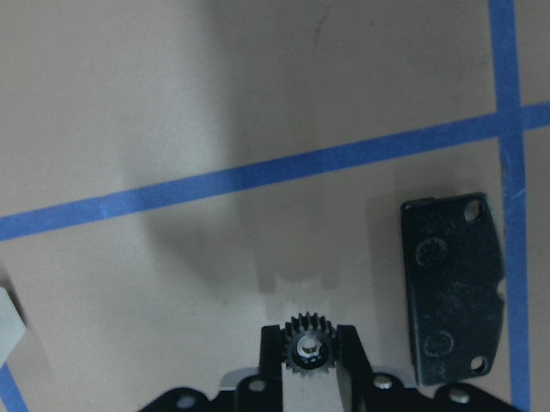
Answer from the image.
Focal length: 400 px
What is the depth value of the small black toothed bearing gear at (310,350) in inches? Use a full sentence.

Along the camera's viewing axis, the small black toothed bearing gear at (310,350) is 6.0 inches out.

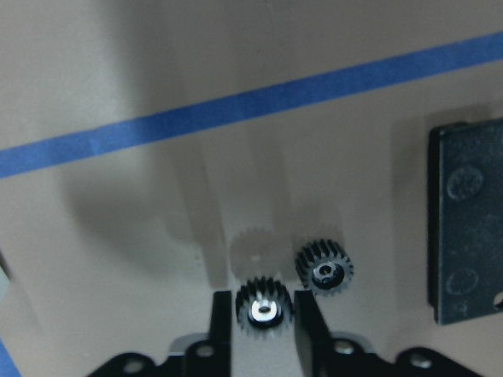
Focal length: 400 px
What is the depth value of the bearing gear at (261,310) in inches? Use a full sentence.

Along the camera's viewing axis, the bearing gear at (261,310) is 6.3 inches out.

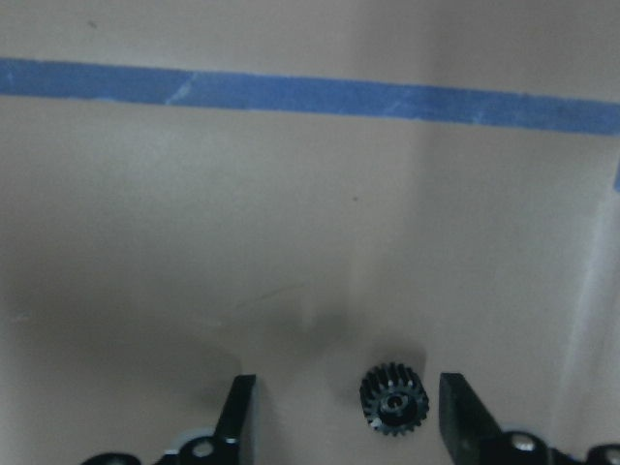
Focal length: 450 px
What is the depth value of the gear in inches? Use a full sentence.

Along the camera's viewing axis, the gear is 5.9 inches out.

